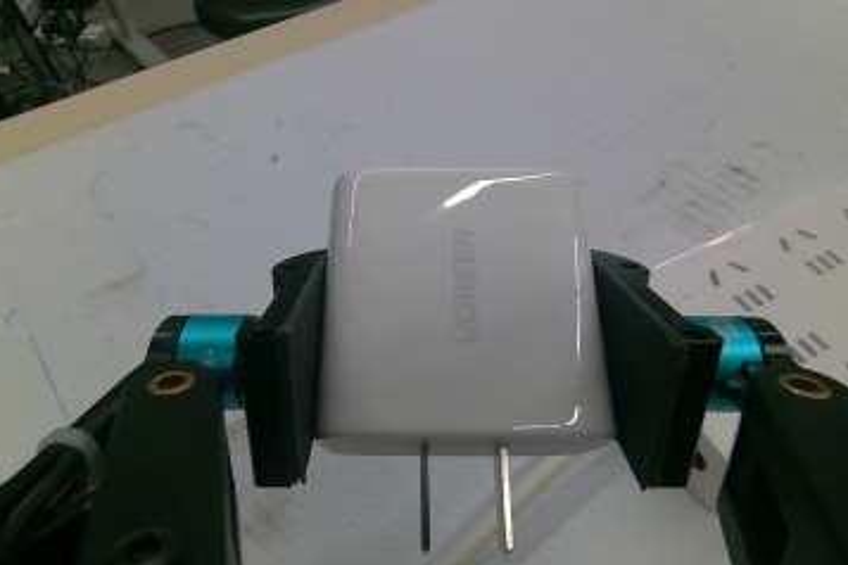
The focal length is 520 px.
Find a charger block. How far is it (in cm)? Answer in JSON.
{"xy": [462, 359], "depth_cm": 9.0}
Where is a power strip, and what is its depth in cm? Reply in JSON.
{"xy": [808, 269], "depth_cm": 21.4}
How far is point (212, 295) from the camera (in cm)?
24.1
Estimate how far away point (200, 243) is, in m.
0.26
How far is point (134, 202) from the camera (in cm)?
27.7
